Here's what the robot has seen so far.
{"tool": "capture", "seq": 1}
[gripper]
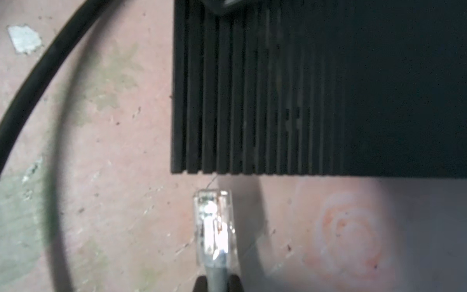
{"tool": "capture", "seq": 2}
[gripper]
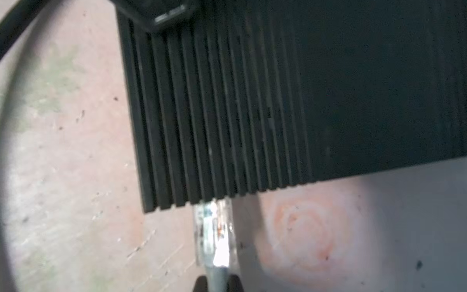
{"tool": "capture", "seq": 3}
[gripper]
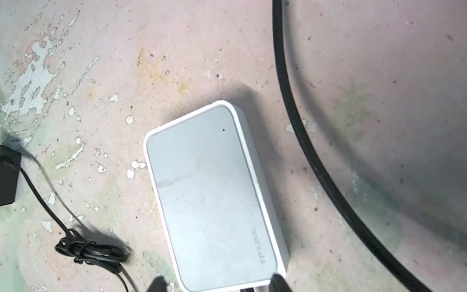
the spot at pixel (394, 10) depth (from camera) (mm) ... 152
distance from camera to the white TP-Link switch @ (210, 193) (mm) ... 162
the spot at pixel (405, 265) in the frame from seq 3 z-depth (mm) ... 153
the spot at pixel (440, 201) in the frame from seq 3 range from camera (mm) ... 148
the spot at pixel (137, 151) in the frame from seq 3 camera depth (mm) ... 204
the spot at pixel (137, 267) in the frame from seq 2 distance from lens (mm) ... 96
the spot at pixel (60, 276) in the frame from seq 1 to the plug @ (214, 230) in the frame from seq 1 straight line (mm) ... 62
